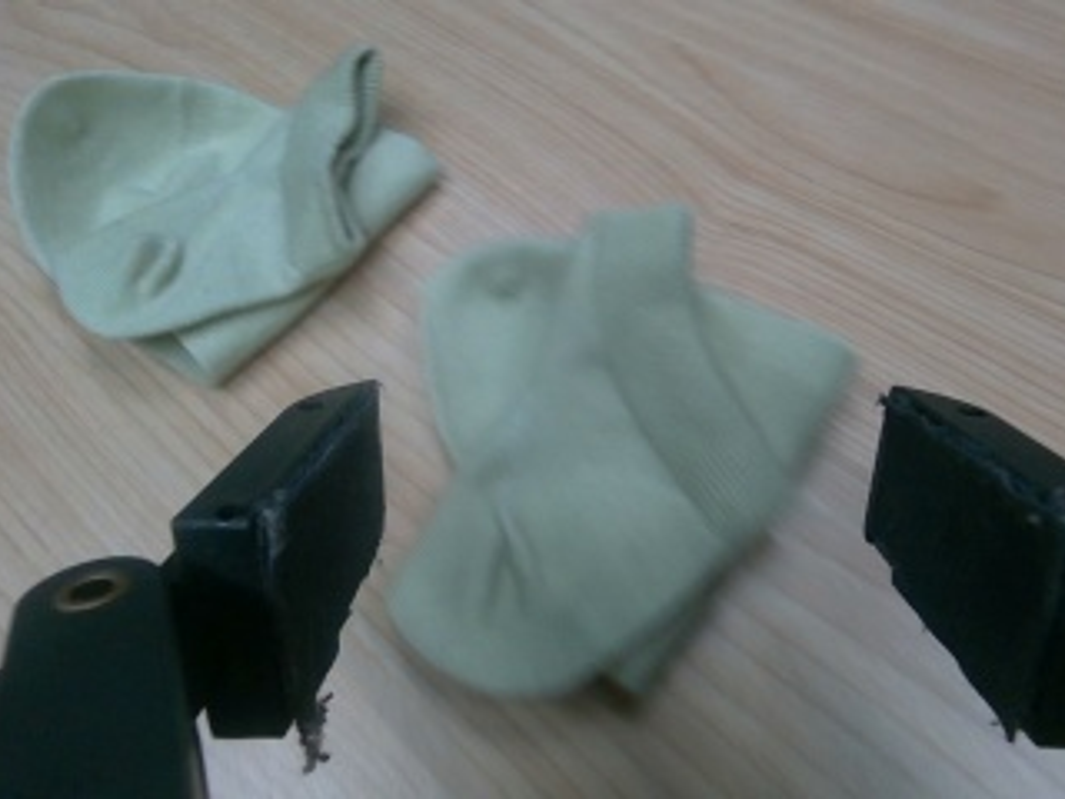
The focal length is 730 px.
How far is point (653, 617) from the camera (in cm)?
12.5
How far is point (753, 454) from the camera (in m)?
0.133
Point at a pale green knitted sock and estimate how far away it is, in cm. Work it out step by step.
Pixel: (204, 201)
Endpoints: (29, 237), (407, 206)
Size in the image = √((407 − 29)² + (237 − 206)²) = 379 px
Actual size ≈ 9.1 cm
Depth = focal length × actual size ÷ size in the image = 730 × 9.1 ÷ 379 = 17.5 cm
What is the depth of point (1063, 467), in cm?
7.3
